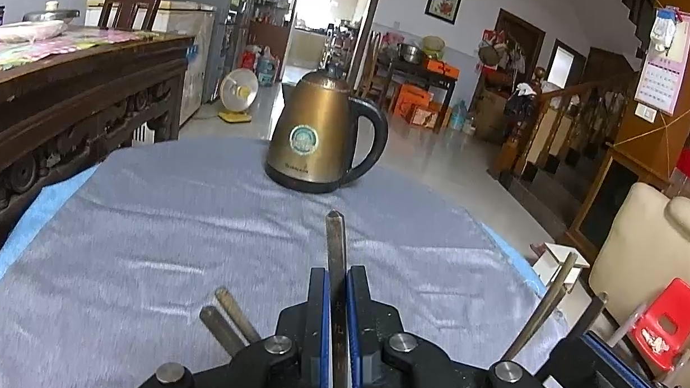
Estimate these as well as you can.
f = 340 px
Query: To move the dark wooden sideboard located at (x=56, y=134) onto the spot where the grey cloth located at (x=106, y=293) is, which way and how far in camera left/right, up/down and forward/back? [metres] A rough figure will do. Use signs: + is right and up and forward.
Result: +0.18, -0.20, -0.10
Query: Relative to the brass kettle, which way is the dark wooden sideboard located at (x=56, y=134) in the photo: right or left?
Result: left
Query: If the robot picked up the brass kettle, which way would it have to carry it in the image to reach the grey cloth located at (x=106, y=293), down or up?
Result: down
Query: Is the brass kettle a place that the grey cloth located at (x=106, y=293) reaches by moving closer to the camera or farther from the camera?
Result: farther
